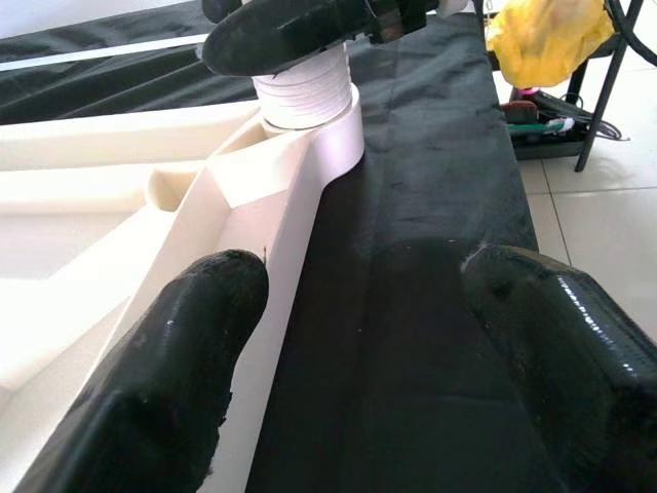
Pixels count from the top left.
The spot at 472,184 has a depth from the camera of 22.7 cm.
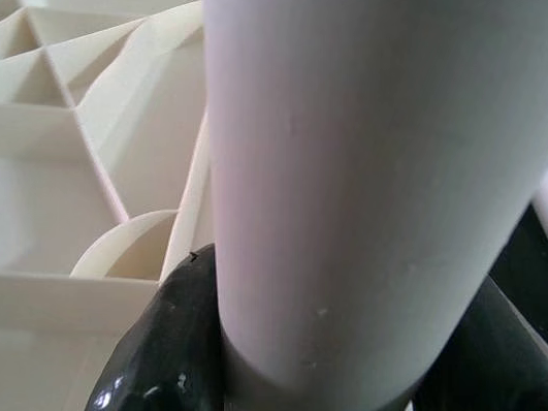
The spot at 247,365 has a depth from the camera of 6.1 cm.
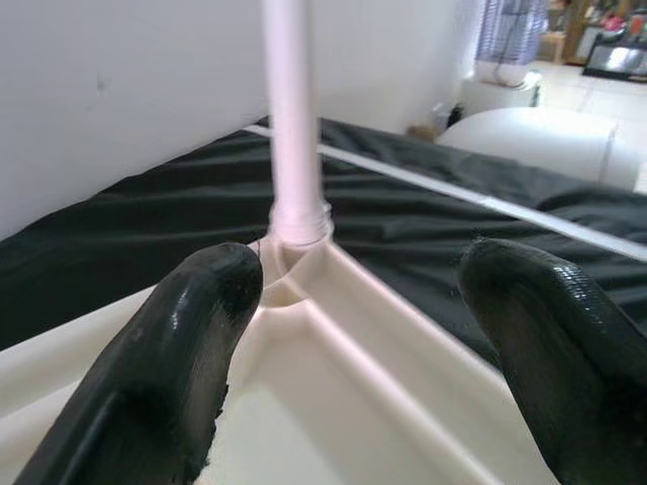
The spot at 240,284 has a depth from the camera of 8.6 cm.
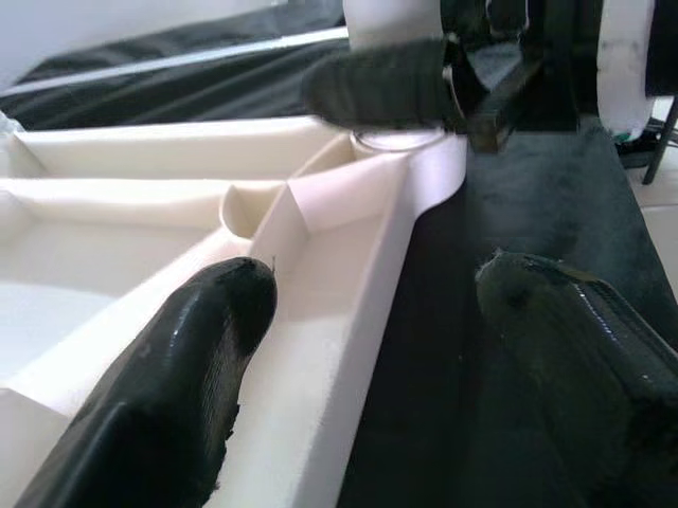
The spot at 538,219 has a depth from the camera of 20.0 cm.
